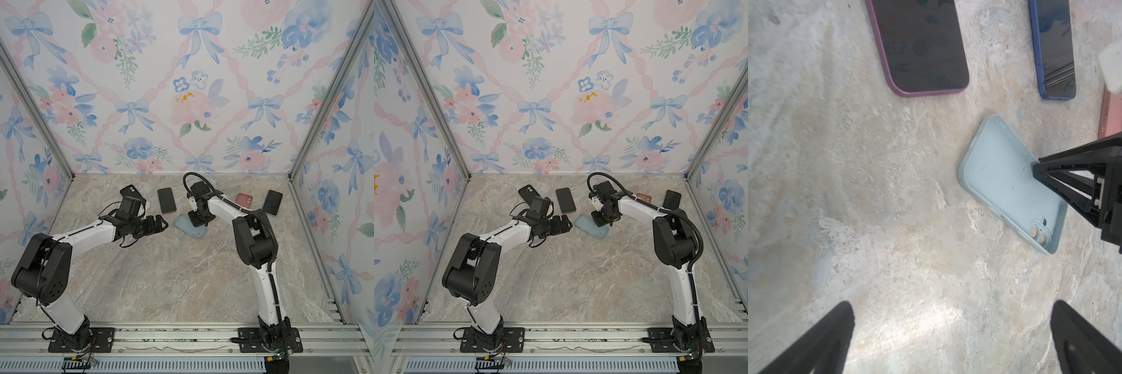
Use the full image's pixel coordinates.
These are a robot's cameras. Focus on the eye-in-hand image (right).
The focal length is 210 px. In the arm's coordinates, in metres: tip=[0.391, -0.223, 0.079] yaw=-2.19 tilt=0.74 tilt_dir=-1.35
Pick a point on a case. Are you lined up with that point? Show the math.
Case: pixel (1008, 181)
Where the gripper would land, going straight down: (901, 273)
Gap right in the image ~ 0.110 m
Gap up in the image ~ 0.068 m
Image right, in the arm's axes = (cos(yaw), sin(yaw)) = (cos(-2.19), sin(-2.19)) = (-0.580, -0.814)
Image up, in the arm's axes = (-sin(yaw), cos(yaw)) = (0.814, -0.580)
Move = gap right * image right + gap up * image up = 0.110 * (-0.580, -0.814) + 0.068 * (0.814, -0.580) = (-0.008, -0.129) m
Target = tip + move = (0.391, -0.223) + (-0.008, -0.129) = (0.383, -0.352) m
Distance to move = sqrt((-0.008)**2 + (-0.129)**2) = 0.129 m
Lined up (within 0.02 m)? 0.129 >= 0.02, so no
